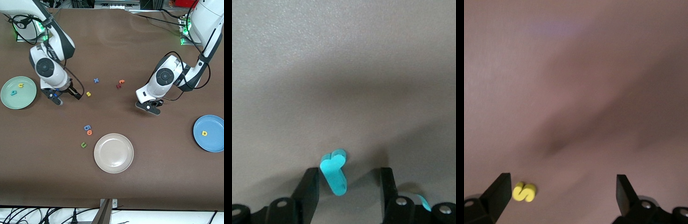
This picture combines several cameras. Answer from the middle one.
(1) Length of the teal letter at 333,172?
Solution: 27 mm
